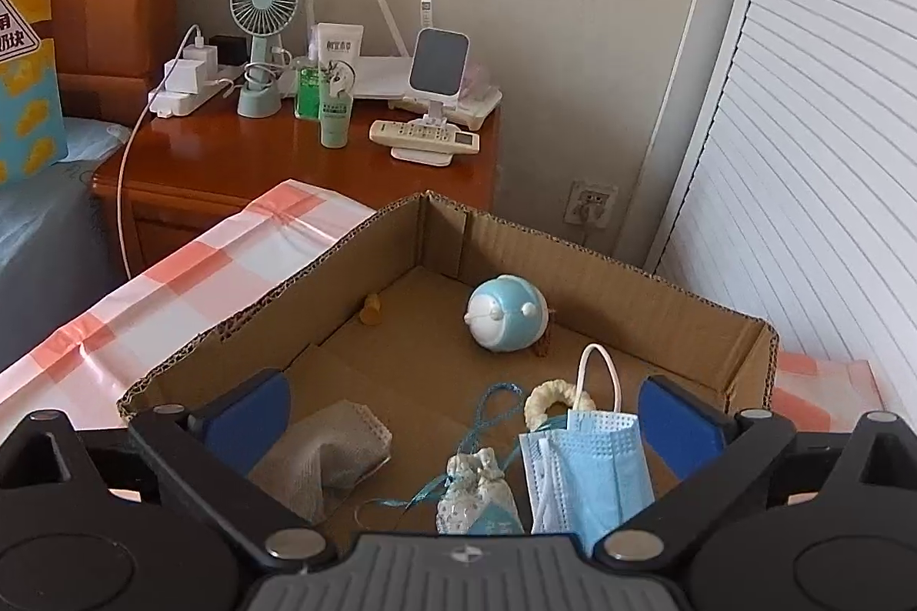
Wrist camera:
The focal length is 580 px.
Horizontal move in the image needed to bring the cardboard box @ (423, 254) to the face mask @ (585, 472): right.
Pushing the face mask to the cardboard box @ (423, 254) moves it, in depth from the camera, farther
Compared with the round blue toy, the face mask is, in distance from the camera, closer.
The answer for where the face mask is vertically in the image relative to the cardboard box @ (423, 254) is down.
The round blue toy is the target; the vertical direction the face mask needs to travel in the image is up.
